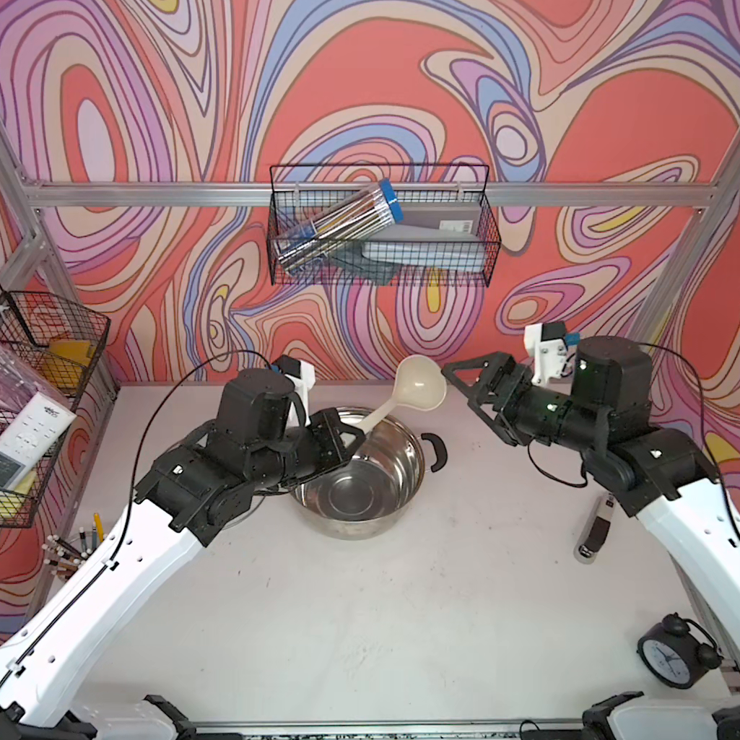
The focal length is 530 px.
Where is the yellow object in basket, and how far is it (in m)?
(64, 360), 0.792 m
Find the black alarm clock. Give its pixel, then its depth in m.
(655, 646), 0.813 m
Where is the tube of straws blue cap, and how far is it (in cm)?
(377, 209), 78.9 cm
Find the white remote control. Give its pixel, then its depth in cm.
(34, 429), 69.3 cm
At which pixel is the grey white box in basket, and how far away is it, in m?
(445, 234), 0.900 m
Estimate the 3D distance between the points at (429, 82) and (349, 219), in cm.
24.6
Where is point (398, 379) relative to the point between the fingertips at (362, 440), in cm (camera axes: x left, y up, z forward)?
-6.1, 9.2, 14.2
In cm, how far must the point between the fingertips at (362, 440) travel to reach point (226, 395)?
23.9
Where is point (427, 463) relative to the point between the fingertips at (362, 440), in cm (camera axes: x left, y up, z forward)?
-12.6, -4.6, 26.3
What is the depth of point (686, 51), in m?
0.78
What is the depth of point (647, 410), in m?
0.52
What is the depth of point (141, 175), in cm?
90.5
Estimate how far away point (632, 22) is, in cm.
75.2
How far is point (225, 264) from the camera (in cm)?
103.5
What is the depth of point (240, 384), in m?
0.49
